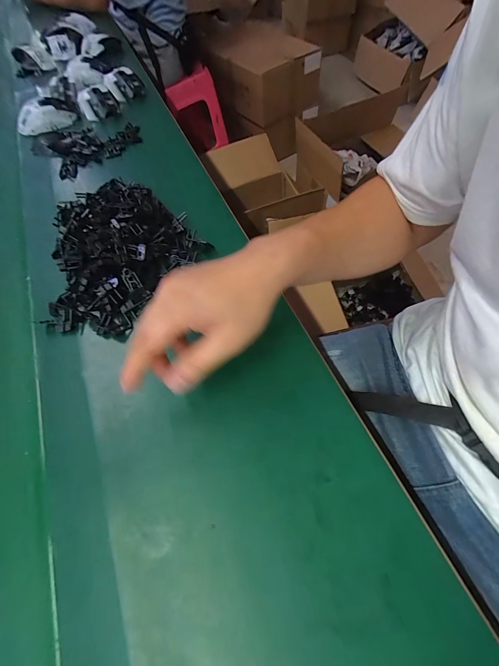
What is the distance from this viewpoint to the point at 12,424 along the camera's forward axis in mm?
311

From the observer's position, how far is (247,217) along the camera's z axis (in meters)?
0.947

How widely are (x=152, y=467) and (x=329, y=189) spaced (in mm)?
1315

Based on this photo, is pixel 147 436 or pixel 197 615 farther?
pixel 147 436

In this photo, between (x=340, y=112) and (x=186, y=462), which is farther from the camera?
(x=340, y=112)

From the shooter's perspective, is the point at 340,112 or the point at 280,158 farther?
the point at 280,158

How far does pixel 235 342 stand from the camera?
25.4cm

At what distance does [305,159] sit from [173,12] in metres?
0.628

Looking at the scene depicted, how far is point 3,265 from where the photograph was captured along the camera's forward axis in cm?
42.0

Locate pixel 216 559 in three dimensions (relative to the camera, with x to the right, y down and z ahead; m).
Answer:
(-0.028, 0.187, 0.245)

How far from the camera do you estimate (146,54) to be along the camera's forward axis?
1.001m

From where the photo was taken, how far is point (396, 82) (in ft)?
6.034

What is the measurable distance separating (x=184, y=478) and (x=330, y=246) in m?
0.264

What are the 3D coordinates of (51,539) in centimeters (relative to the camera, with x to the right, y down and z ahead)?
(-17.2, 17.9, 25.7)

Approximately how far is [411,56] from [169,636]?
90.36 inches

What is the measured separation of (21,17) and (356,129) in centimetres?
122.2

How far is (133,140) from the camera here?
547 millimetres

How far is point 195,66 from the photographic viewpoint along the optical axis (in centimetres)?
116.7

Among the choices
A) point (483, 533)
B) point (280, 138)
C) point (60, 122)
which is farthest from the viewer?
point (280, 138)

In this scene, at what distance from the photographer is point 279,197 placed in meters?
1.294

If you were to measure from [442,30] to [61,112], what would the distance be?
1.620m

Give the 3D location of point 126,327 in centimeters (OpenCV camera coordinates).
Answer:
(-14.8, -0.7, 35.7)

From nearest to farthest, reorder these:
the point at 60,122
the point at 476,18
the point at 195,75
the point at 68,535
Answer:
the point at 476,18 < the point at 68,535 < the point at 60,122 < the point at 195,75
